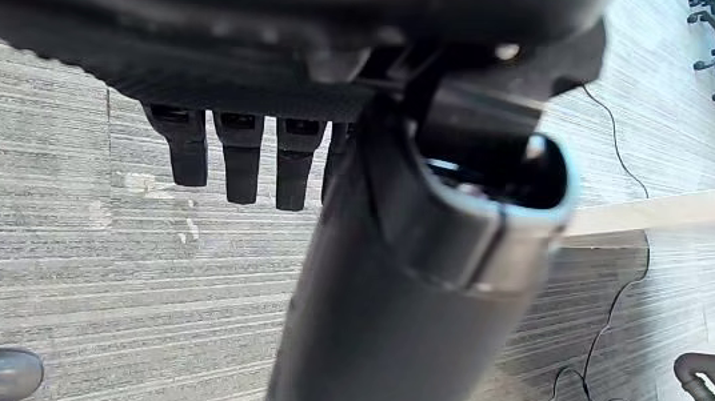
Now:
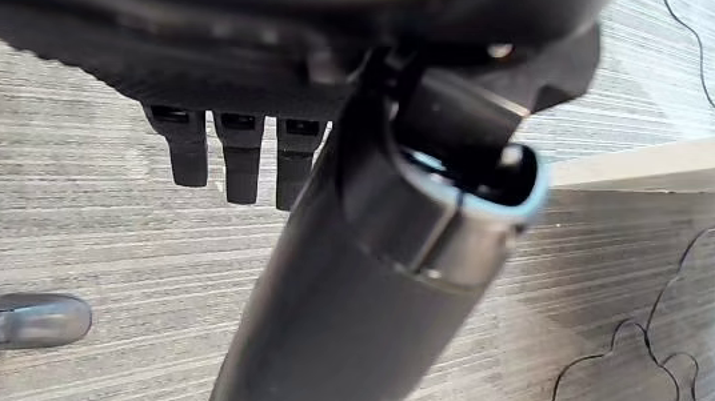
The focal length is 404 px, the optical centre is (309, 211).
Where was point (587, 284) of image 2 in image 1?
[529, 332]
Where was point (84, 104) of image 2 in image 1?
[50, 157]
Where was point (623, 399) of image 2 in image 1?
out of view
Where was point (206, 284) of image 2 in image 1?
[164, 336]
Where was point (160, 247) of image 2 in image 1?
[119, 298]
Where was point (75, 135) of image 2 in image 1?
[38, 186]
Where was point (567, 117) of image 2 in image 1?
hidden
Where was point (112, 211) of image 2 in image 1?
[72, 262]
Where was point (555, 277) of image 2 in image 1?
hidden
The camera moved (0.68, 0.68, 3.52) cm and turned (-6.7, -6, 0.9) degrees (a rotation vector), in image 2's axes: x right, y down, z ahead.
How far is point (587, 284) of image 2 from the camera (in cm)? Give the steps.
Match in image 1: (529, 332)
Lens distortion: small
Corrected for the turn = (529, 332) rotated by (6.7, 6, -0.9) degrees = (582, 284)
Disparity in x = 582 - 587 = -5 px, too small to triangulate
Estimated depth ≈ 105.2 cm
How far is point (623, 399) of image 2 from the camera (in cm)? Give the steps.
Match in image 1: out of view, so can't triangulate
Estimated depth ≈ 109.5 cm
